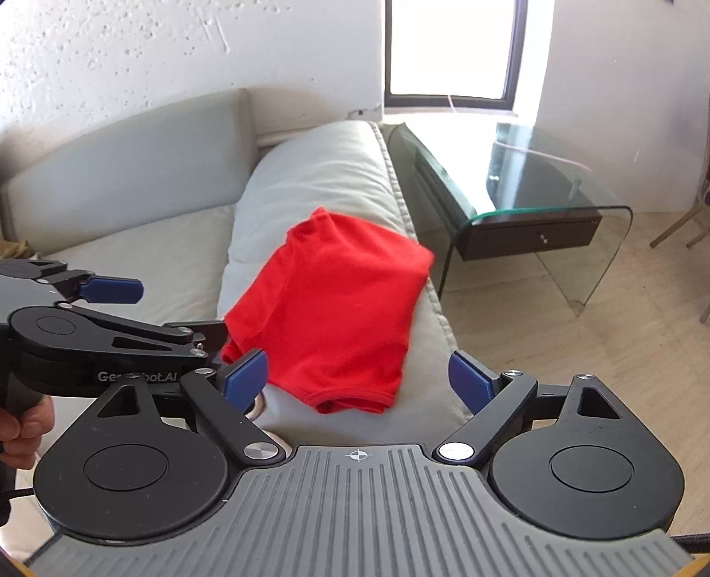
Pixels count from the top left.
> Need to know if the point at (343, 112) is further from the camera than the point at (573, 406). Return a boolean.
true
> Estimate the distance between the camera and the point at (138, 173). In mm, please. Digits only.
618
> I'd like to know the distance between the point at (343, 112) and the point at (573, 406). In mm, please. Digits only.
849
> camera to the point at (159, 127) distance pls
In mm, please. Digits only.
585
> Camera distance of the point at (219, 65)? In mm, please. Digits only.
607
> What's the range from the camera to the point at (145, 220)? In mm, please. Digits only.
665
> How far is the point at (335, 310) away from the point at (159, 127)? In mm, please. Digits only.
630
> Give the 3D distance separating the point at (219, 65) and the point at (138, 173). In mm, please. Digits only.
322
